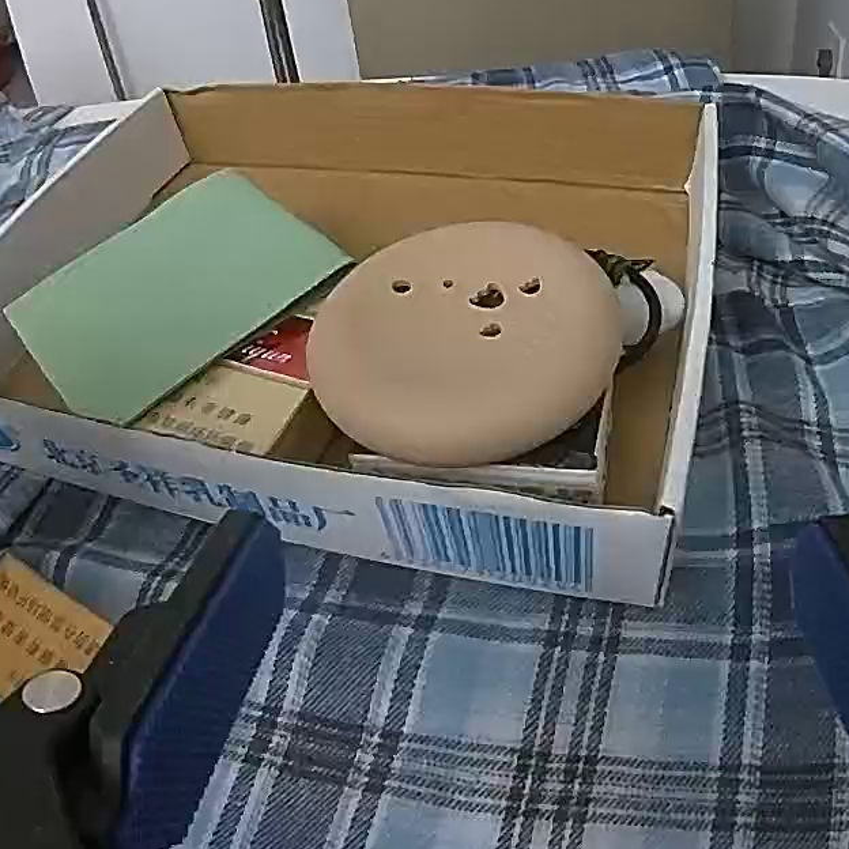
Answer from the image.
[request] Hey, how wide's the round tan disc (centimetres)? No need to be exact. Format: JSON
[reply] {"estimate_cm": 8}
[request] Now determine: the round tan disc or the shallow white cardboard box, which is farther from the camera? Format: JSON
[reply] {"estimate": "round tan disc"}
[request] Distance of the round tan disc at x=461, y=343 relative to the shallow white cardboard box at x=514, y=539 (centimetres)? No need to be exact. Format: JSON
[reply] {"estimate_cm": 5}
